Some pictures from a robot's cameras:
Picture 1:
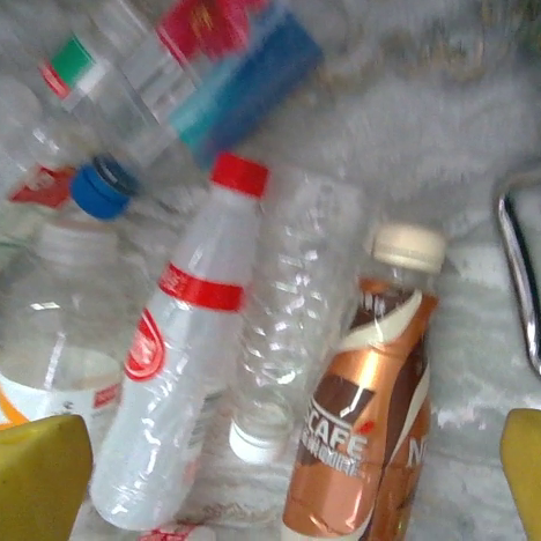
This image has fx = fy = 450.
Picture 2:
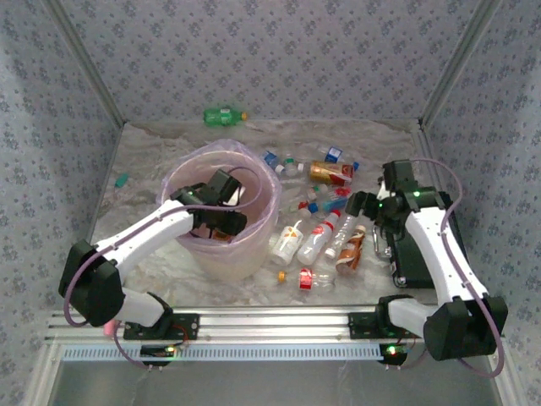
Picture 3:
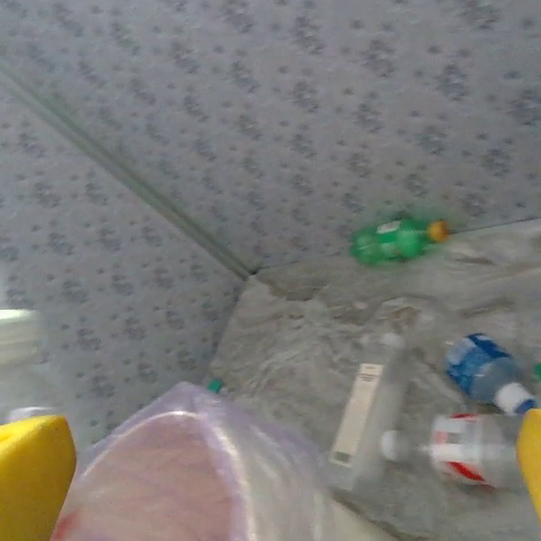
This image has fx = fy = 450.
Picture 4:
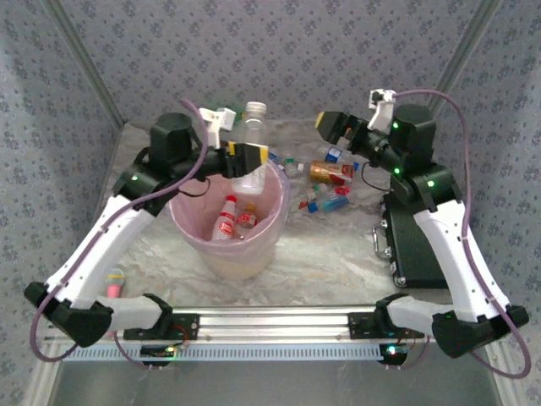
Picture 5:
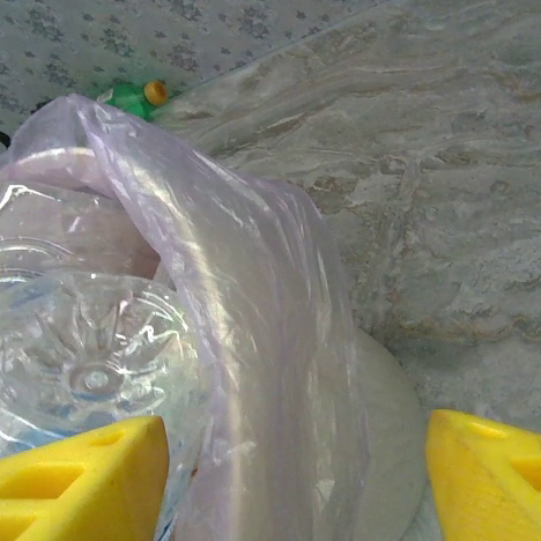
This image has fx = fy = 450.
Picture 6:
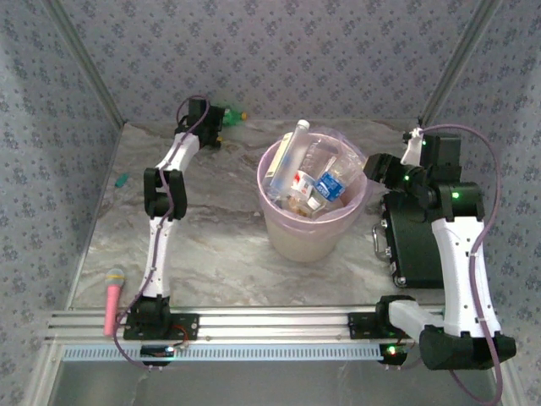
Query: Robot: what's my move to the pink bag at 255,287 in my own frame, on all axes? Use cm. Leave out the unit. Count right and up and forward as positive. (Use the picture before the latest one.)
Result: (-1.2, 0.7, 5.2)
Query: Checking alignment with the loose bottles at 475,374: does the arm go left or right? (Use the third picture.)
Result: right
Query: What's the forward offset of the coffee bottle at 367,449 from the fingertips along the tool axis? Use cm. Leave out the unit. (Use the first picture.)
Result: 6.9
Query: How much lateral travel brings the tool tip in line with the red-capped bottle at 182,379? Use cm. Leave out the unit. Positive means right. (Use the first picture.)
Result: -5.6
